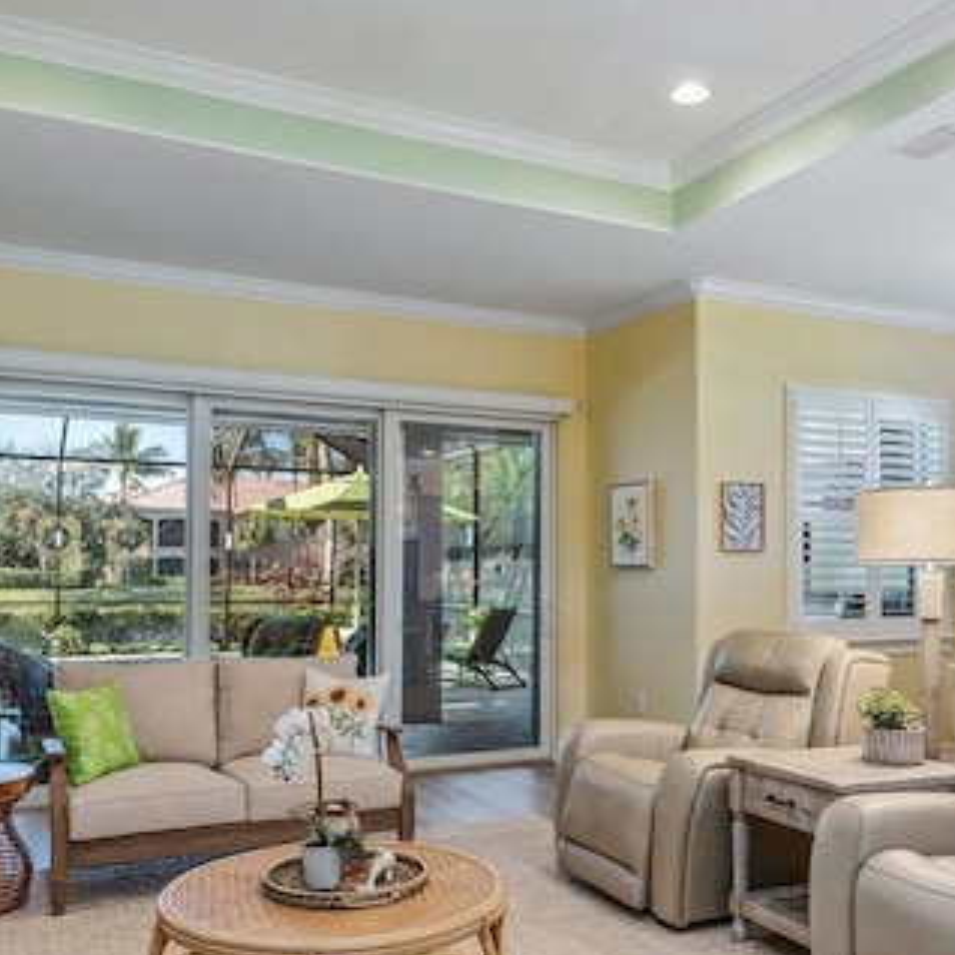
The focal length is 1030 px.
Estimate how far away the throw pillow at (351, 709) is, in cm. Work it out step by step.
Opposite edges: (347, 677), (346, 756)
Physical span ≈ 21.1 cm
Span in pixels = √((347 − 346)² + (756 − 677)²) = 79 px
Depth = focal length × physical span / span in pixels = 1030 × 21.1 / 79 = 275.1 cm
